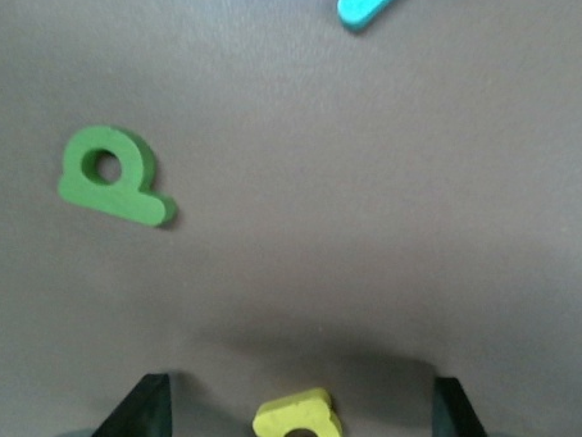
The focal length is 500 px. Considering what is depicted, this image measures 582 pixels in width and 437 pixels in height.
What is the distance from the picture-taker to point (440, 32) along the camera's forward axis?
13.6cm

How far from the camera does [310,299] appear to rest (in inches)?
5.93

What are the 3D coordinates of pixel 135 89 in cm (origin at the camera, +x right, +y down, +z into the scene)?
(-4.5, -3.8, 15.0)

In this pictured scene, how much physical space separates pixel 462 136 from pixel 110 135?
10.1 cm

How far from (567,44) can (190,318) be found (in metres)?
0.14

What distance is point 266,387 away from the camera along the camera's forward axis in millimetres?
156

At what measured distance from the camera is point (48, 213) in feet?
0.52

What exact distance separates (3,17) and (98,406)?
0.399 feet

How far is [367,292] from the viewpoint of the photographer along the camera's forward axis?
14.8cm

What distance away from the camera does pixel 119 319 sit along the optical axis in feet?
0.52

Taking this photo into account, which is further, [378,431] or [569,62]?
[378,431]

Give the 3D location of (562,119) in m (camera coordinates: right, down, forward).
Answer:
(0.078, -0.028, 0.135)

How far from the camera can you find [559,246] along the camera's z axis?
13.9 cm

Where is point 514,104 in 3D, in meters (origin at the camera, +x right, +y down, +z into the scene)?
(0.064, -0.033, 0.136)

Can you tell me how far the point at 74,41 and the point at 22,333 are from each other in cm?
9.2

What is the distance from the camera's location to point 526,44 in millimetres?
134

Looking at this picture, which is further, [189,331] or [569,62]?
[189,331]

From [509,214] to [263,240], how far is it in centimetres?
7.3

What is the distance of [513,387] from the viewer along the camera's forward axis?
146 mm

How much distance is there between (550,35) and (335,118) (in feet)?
0.21
